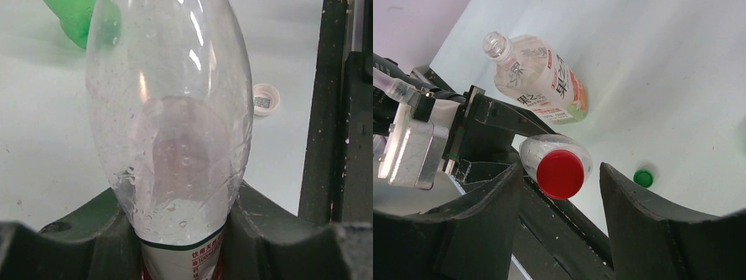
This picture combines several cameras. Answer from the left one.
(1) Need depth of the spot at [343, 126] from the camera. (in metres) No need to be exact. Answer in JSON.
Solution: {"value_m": 0.30}
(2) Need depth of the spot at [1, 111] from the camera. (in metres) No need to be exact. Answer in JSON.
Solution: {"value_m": 0.34}
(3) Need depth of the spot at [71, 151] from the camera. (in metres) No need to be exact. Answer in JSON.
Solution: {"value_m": 0.32}
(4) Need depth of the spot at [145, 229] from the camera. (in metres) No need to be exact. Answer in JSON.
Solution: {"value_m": 0.09}
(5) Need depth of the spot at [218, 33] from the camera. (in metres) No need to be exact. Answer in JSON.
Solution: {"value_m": 0.08}
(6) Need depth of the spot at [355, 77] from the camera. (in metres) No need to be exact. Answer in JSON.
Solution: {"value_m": 0.32}
